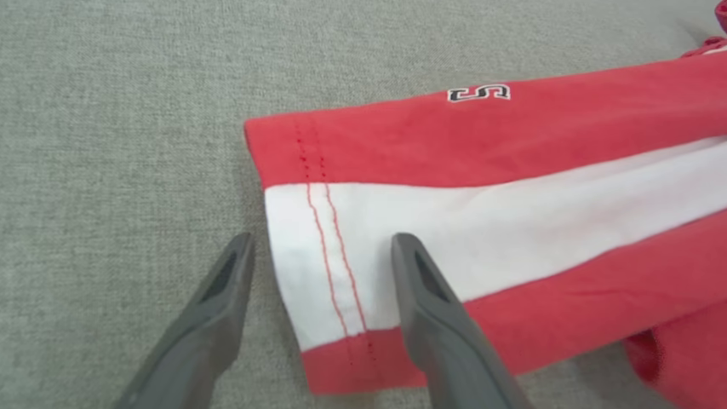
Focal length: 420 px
<question>So how far away from us is the point at column 71, row 305 in this picture?
Options: 30 mm | 92 mm | 17 mm | 52 mm</question>
<answer>92 mm</answer>
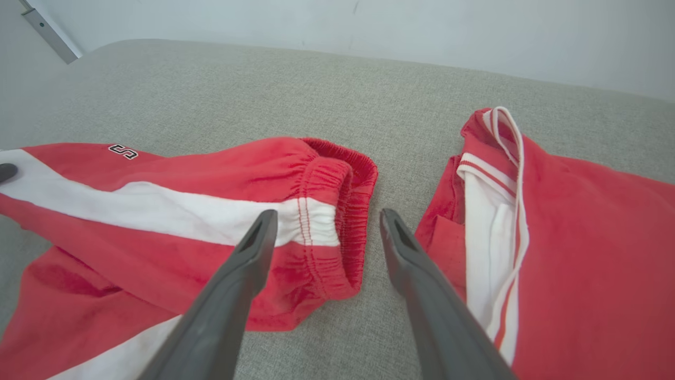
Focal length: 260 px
<question>So how far away from us is the point at column 423, row 170 in this picture?
Options: 108 mm | 317 mm | 185 mm</question>
<answer>185 mm</answer>
